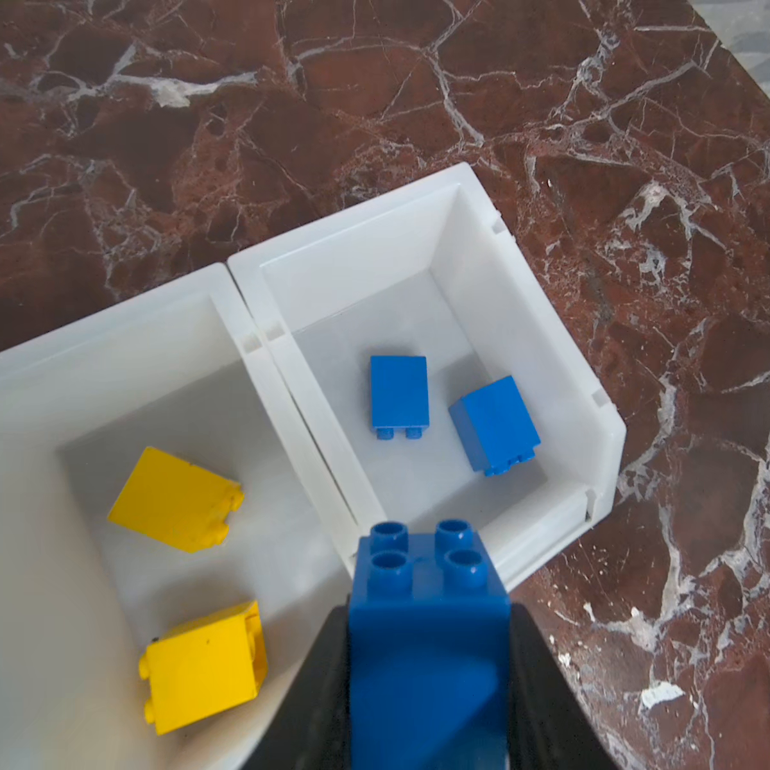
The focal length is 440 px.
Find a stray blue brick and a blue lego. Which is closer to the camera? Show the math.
Stray blue brick: pixel (398, 373), depth ≈ 24.1 cm
Blue lego: pixel (428, 602), depth ≈ 7.8 cm
Comparison: 7.8 < 24.1
Closer to the camera: blue lego
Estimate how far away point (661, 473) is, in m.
0.281
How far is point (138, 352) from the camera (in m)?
0.181
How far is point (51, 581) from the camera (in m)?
0.169
